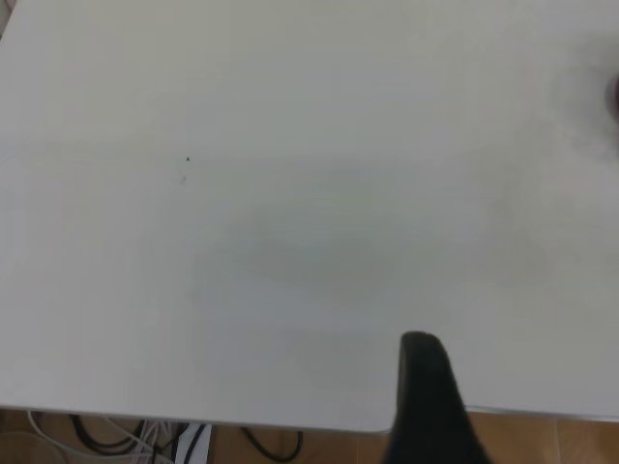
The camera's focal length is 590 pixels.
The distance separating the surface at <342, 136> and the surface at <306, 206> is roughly 9 centimeters.
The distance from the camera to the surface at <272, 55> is 62 centimeters.
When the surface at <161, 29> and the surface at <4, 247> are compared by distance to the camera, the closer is the surface at <4, 247>.
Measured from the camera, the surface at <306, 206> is 54 centimeters away.
